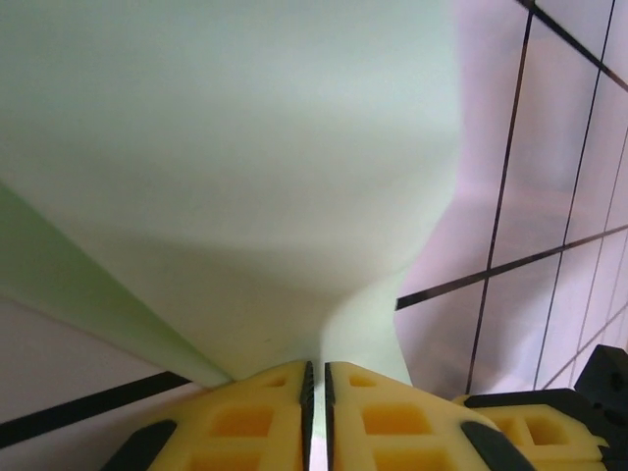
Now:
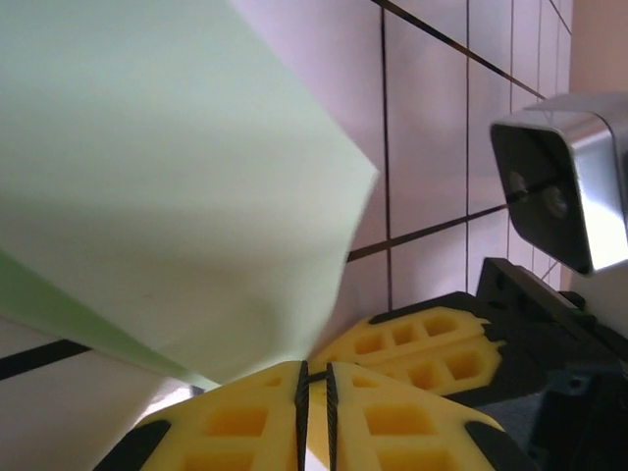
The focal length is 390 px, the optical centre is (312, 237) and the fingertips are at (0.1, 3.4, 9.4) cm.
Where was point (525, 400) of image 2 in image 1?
out of view
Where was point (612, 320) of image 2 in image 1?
out of view
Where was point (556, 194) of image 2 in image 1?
out of view
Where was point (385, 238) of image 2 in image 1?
[484, 268]
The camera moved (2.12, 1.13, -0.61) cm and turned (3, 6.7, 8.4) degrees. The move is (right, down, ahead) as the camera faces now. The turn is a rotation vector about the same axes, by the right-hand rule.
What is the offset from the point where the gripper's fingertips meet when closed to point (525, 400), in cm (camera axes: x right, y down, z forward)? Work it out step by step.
In image 1: out of view, so can't triangulate
Depth ~ 9.4 cm
Right of the camera = (x - centre x) * depth / focal length = (525 - 312) * 9.4 / 390 = 5.1 cm
Down from the camera = (y - centre y) * depth / focal length = (400 - 237) * 9.4 / 390 = 3.9 cm
Offset = (right, down, depth) - fingertips = (5.1, 3.9, 9.4) - (0.1, 3.4, 9.4) = (5.0, 0.5, 0.0) cm
Between the fingers? no
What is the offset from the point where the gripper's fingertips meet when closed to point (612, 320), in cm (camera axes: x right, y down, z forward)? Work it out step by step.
In image 1: out of view, so can't triangulate
Depth ~ 12.5 cm
Right of the camera ~ 9.8 cm
Down from the camera ~ 2.7 cm
Offset = (right, down, depth) - fingertips = (9.8, 2.7, 12.5) - (0.1, 3.4, 9.4) = (9.7, -0.7, 3.1) cm
Between the fingers? no
